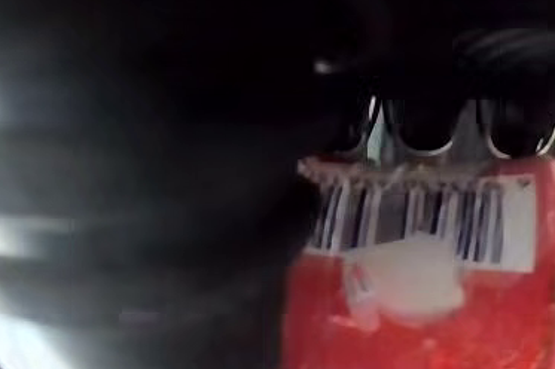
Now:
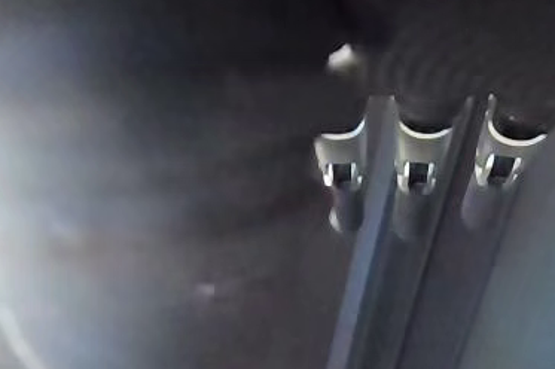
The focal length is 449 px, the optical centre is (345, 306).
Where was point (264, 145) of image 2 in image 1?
on the gripper
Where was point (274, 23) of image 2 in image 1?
on the gripper
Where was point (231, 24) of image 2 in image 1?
on the gripper
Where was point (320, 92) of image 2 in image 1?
on the gripper
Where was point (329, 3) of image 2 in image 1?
on the gripper
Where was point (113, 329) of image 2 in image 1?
moved
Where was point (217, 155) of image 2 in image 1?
on the gripper
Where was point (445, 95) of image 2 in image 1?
on the gripper
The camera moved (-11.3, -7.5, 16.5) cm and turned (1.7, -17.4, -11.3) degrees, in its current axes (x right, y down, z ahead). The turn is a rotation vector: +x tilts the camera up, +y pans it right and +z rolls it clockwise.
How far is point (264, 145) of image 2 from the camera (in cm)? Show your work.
Match in image 1: it moves with the camera, so can't triangulate
Depth by eye ≈ 5.5 cm
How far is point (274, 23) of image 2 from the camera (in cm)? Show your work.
Match in image 1: it moves with the camera, so can't triangulate
Depth by eye ≈ 4.8 cm
